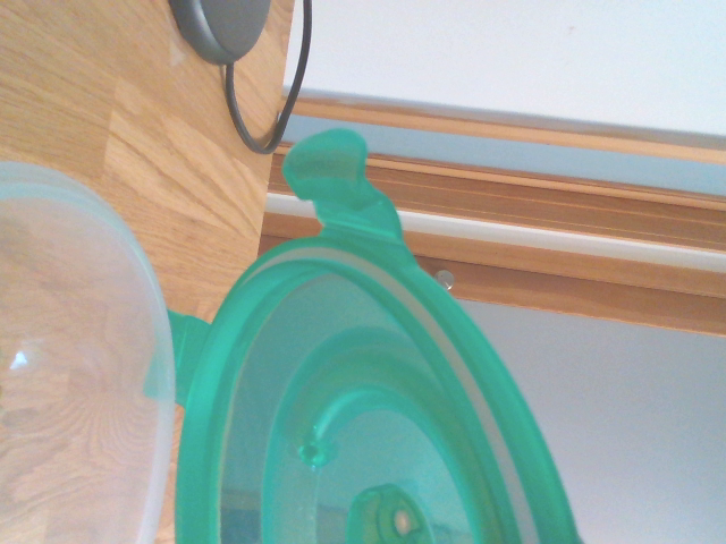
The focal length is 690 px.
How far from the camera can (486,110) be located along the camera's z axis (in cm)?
84.0

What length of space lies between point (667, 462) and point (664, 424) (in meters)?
0.106

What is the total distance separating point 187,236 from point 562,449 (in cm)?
176.5

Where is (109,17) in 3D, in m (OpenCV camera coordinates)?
(-0.108, -0.105, 0.294)

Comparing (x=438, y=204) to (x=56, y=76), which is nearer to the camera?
(x=56, y=76)

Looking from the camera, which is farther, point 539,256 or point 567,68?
point 539,256

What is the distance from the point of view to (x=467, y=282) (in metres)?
1.992

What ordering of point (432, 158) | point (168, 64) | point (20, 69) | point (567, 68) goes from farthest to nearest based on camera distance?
point (432, 158) → point (567, 68) → point (168, 64) → point (20, 69)

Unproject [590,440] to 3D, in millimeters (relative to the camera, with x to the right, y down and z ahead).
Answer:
(630, 488, 1936)

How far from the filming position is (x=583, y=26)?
670mm

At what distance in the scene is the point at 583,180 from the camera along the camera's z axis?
5.327 feet

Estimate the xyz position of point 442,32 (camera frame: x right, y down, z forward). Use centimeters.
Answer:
(8.0, -24.1, 71.1)

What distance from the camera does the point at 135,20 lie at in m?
0.314

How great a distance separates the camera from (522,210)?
172.5 cm

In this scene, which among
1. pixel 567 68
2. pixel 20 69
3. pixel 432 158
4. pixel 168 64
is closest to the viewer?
pixel 20 69

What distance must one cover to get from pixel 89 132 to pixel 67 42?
0.037m

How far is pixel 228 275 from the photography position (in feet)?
1.547

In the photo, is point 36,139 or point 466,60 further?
point 466,60

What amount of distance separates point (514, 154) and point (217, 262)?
45.07 inches

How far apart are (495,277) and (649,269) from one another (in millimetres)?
416

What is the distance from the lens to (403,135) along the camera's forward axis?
1.437 metres

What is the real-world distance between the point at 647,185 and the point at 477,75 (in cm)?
98.0

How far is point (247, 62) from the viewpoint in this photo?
17.97 inches
